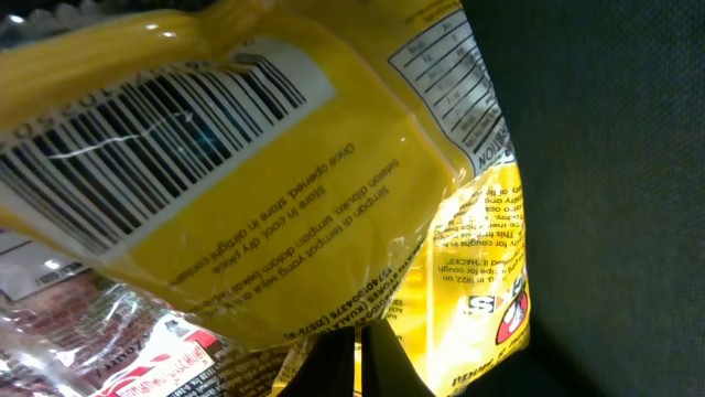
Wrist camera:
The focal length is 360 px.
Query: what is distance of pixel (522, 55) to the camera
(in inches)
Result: It's 3.3 inches away.
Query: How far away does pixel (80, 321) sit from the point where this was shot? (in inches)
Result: About 3.1 inches.
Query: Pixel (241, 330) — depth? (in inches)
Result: It's roughly 2.7 inches from the lens.
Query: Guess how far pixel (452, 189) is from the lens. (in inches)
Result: Estimated at 2.8 inches.
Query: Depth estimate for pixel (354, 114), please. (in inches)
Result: It's roughly 2.4 inches from the lens.
